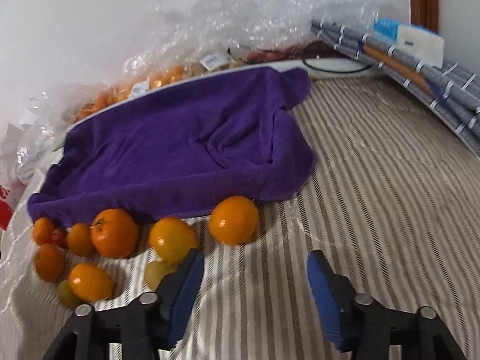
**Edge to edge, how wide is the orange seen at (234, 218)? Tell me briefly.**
That'd be about 3.1cm.

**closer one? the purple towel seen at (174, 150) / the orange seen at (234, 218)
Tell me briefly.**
The orange is closer.

